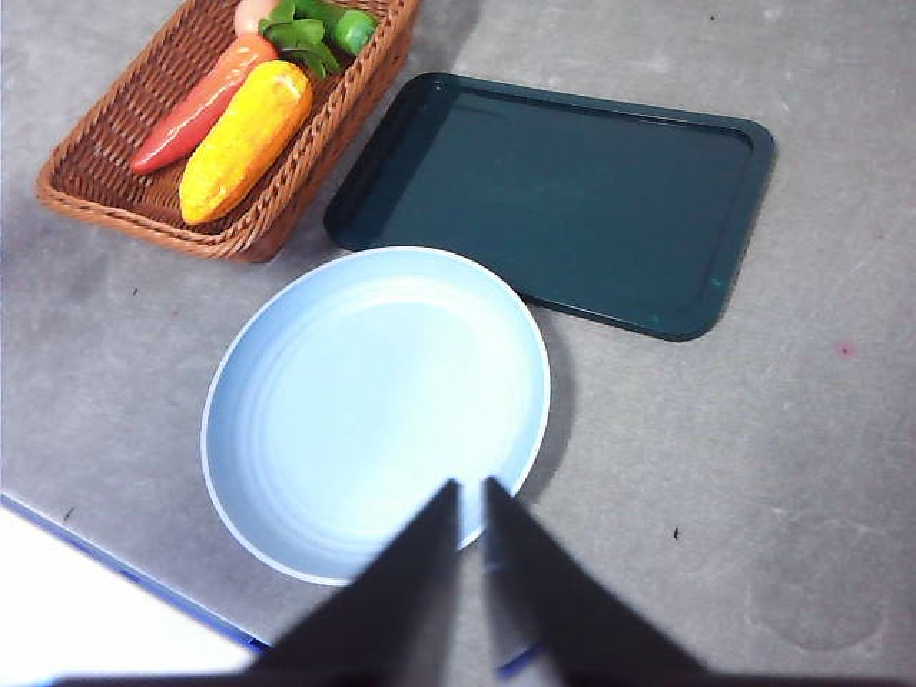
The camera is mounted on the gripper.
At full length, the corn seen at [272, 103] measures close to 0.134 meters.
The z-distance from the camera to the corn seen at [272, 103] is 0.440 meters.
